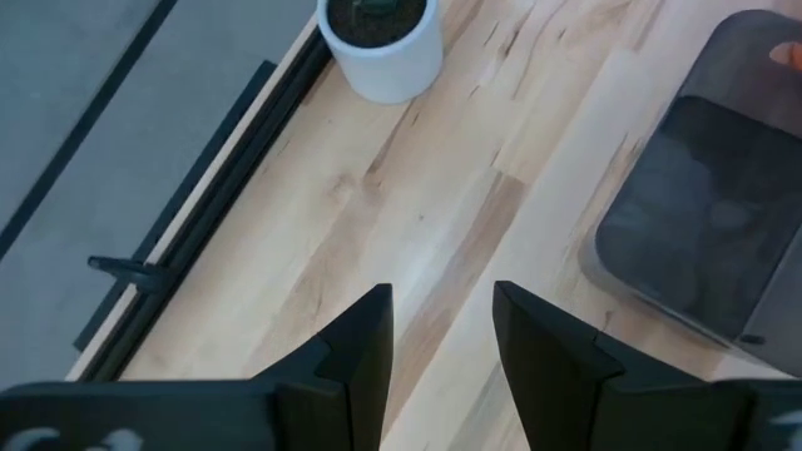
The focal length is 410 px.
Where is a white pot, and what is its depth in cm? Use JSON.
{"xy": [381, 36], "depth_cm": 31.0}
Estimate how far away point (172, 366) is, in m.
0.348
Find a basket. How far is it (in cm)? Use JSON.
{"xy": [714, 214], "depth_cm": 30.9}
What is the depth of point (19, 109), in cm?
169.1
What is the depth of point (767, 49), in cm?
27.2
